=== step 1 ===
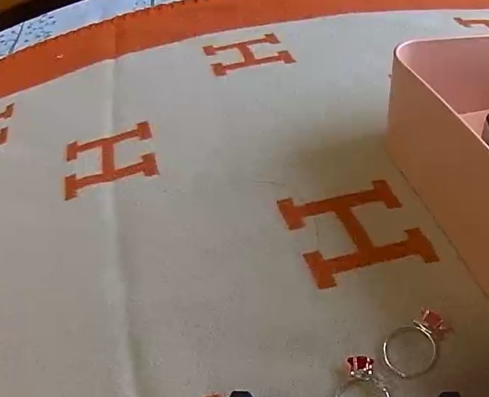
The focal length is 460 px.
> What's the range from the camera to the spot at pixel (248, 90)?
9.5 in
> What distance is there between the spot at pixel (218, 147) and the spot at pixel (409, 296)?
4.3 in
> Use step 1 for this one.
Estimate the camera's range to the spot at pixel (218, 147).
8.3 in
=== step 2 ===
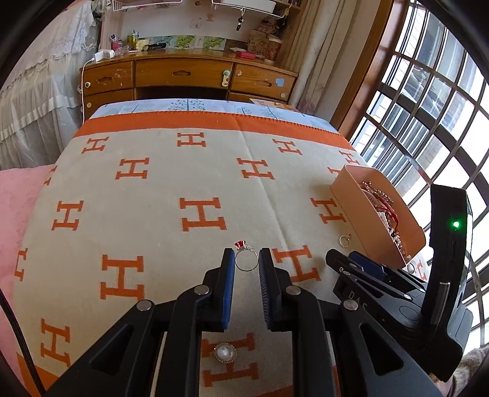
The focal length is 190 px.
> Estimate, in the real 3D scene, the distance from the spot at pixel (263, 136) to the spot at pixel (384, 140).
28.2 in
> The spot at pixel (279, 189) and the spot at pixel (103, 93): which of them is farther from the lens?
the spot at pixel (103, 93)
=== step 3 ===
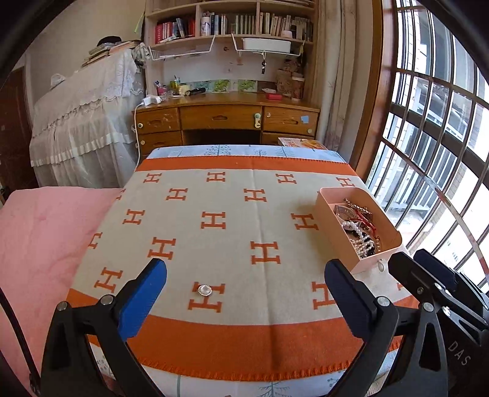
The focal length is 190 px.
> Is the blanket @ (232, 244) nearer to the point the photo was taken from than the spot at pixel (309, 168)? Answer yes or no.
yes
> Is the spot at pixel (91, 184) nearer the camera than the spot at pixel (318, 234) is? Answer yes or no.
no
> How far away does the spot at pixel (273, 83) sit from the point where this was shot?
50.3 in
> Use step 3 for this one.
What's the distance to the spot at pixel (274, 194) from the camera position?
16.2 in
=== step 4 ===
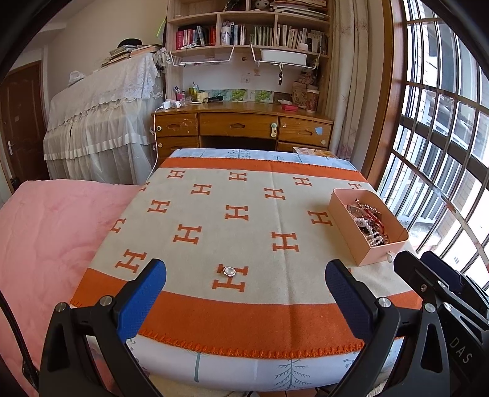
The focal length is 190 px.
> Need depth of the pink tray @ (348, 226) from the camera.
12.3 in
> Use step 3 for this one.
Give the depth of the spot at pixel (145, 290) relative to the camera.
3.2 in
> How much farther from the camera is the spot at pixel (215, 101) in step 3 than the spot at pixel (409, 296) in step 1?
31.9 in
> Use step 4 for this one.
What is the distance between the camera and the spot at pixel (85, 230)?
18.9 in
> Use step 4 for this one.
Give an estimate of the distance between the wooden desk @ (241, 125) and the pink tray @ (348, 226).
37.7 in
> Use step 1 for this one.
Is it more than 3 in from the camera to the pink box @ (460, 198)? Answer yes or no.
yes
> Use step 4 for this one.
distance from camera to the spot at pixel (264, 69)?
51.6 in
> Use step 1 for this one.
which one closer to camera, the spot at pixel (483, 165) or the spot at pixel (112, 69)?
the spot at pixel (483, 165)
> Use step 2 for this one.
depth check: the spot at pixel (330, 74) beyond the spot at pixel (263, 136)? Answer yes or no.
yes
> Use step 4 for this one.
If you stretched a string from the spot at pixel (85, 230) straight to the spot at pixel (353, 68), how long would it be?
58.8 in
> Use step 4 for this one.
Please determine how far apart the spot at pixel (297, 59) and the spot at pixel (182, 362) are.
58.5 in
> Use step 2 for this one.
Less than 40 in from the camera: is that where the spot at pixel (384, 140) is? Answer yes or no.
yes
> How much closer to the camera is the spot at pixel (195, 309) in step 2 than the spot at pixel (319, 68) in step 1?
7.2 in
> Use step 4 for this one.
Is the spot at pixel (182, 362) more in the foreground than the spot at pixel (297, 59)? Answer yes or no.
yes
